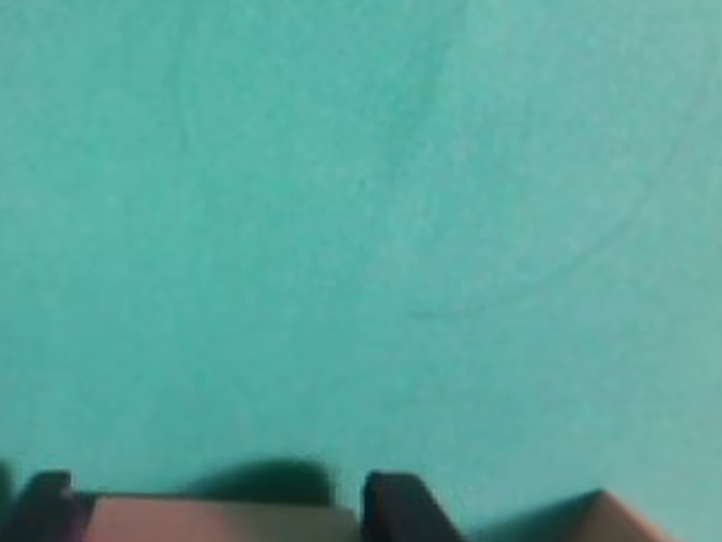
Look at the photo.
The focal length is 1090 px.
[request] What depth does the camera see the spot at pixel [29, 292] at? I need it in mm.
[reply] Somewhere near 129 millimetres.
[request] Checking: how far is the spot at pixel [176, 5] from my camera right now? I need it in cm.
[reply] Estimated at 12.7 centimetres.
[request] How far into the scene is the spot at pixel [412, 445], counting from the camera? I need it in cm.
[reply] About 13.7 centimetres from the camera.
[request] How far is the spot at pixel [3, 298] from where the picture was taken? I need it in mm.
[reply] 129 millimetres.
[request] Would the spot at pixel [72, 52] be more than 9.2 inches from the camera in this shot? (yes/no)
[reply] No
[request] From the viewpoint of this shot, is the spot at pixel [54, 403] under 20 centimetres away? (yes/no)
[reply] Yes
